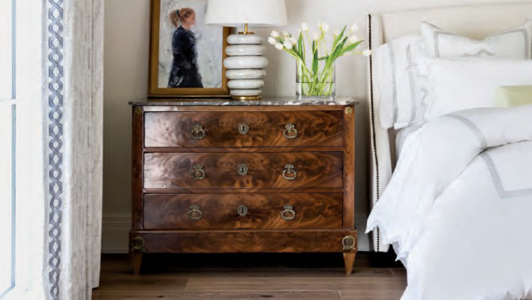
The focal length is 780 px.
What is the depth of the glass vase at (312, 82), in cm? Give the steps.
Opposite edges: (295, 83), (334, 83)
Physical span ≈ 17.7 cm
Span in the image = 334 - 295 = 39 px
Depth = focal length × physical span / span in the image = 780 × 17.7 / 39 = 354.0 cm
